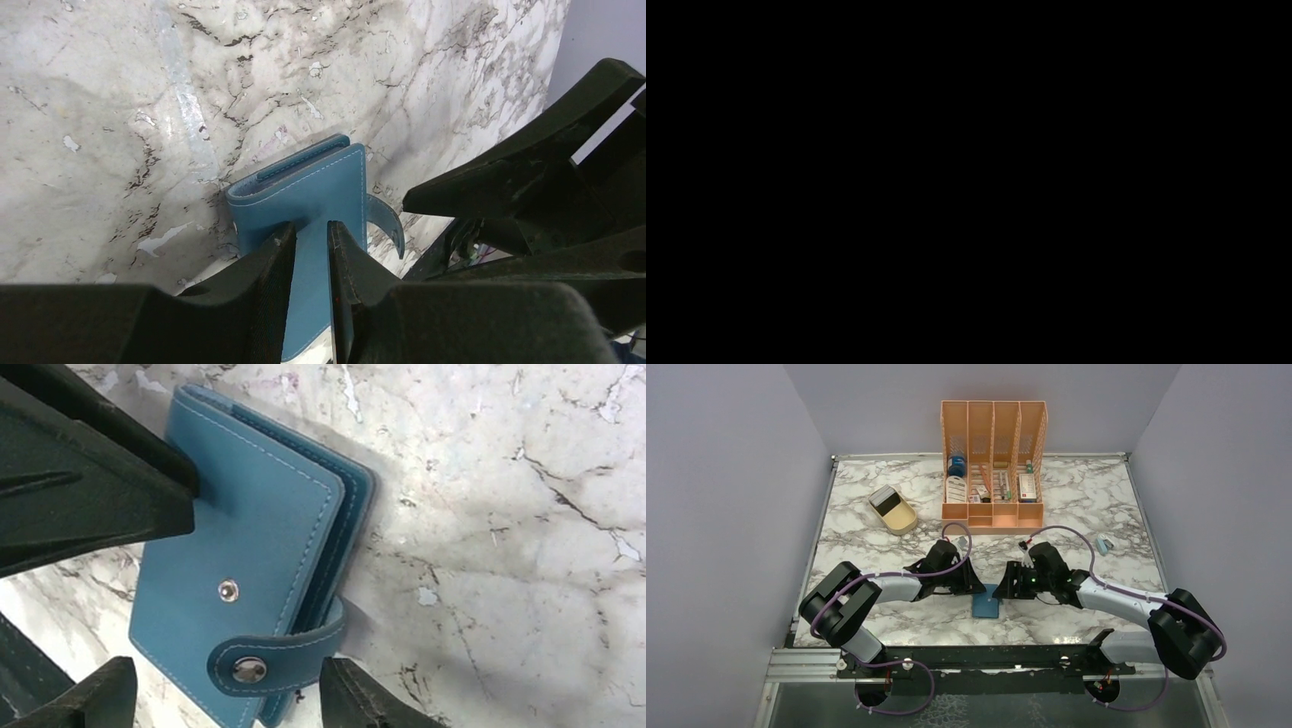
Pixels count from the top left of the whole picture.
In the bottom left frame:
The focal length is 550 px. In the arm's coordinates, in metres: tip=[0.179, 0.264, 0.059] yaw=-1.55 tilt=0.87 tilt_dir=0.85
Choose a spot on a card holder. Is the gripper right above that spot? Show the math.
Card holder: at (259, 572)
Going straight down, the gripper lands at: (263, 650)
Offset right in the picture ≈ -0.014 m
Offset up in the picture ≈ 0.017 m
Picture right, in the arm's axes = (cos(yaw), sin(yaw)) = (cos(-1.55), sin(-1.55)) = (0.021, -1.000)
Picture up, in the arm's axes = (-sin(yaw), cos(yaw)) = (1.000, 0.021)
Move = offset right * picture right + offset up * picture up = -0.014 * (0.021, -1.000) + 0.017 * (1.000, 0.021) = (0.017, 0.014) m
New position = tip + move = (0.179, 0.264) + (0.017, 0.014) = (0.196, 0.278) m
Distance to move = sqrt(0.017^2 + 0.014^2) = 0.022 m
Lined up (within 0.02 m)? 0.022 >= 0.02, so no
